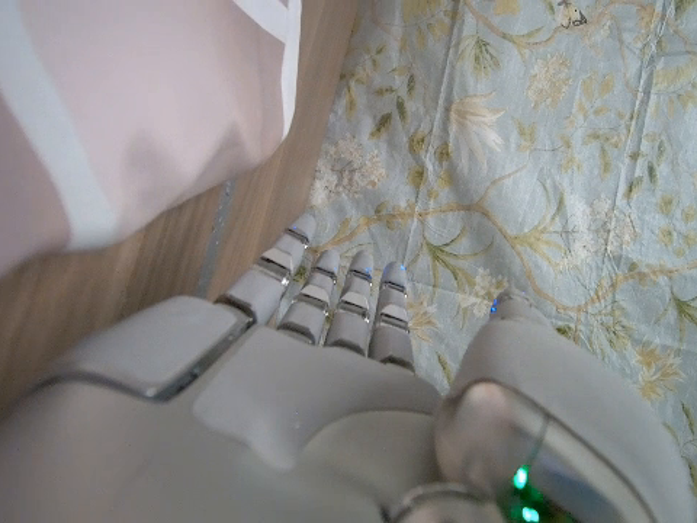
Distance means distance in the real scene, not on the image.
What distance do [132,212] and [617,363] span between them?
2.197ft

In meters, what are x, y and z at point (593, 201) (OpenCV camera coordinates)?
(0.408, -0.092, 0.507)

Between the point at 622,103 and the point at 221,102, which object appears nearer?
the point at 221,102

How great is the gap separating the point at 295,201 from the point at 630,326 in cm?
57.5

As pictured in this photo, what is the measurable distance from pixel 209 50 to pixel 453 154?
0.438 metres

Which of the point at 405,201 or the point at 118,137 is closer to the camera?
the point at 118,137

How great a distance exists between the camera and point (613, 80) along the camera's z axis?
0.509 metres

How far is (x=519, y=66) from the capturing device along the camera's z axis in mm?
504

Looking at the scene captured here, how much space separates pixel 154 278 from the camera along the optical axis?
190mm

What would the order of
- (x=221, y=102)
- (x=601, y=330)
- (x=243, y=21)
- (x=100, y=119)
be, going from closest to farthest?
1. (x=100, y=119)
2. (x=221, y=102)
3. (x=243, y=21)
4. (x=601, y=330)

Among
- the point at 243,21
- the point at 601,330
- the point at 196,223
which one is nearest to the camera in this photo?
the point at 243,21

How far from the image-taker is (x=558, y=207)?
503mm

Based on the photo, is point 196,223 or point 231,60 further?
point 196,223

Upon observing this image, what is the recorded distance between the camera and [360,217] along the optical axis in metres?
0.519

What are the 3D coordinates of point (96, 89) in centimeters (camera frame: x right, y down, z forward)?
(-5.8, -3.7, 8.2)

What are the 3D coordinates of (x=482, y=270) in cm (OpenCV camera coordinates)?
(22.1, 1.5, 50.8)

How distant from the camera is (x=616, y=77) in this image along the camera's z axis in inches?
20.04

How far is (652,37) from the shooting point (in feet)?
1.666

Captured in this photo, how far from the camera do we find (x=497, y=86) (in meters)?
0.501

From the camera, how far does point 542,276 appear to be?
0.498 metres

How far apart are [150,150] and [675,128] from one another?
2.462ft

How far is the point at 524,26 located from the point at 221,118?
569 millimetres

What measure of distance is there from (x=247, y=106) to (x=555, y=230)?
1.675ft
